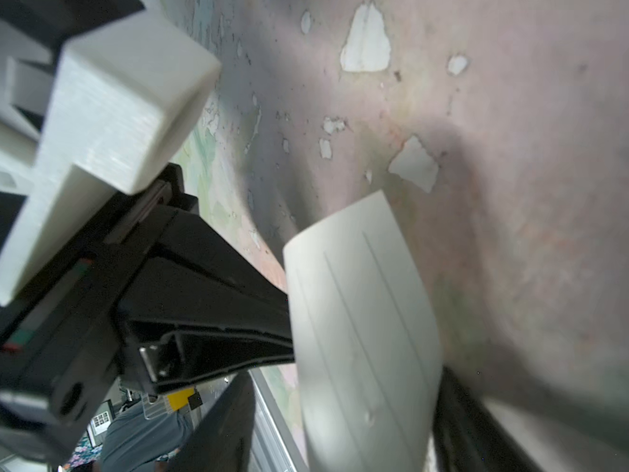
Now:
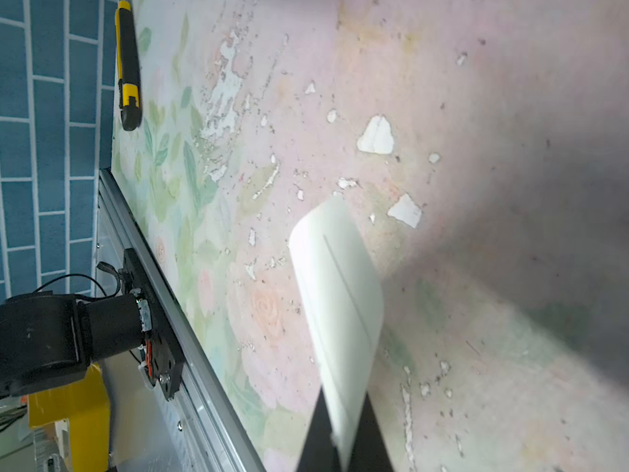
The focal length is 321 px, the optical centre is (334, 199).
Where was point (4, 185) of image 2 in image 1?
hidden
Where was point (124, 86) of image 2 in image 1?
hidden
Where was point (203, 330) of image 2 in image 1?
hidden
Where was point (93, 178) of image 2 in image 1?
hidden
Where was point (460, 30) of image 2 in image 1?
out of view
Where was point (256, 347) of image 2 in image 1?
hidden
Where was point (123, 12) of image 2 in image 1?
out of view
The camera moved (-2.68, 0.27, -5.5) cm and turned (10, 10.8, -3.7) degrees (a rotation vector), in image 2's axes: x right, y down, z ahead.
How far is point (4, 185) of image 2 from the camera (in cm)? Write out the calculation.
Match in image 1: hidden, so can't triangulate
Depth ≈ 49.3 cm
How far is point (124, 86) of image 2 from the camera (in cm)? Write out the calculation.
Match in image 1: hidden, so can't triangulate
Depth ≈ 37.7 cm
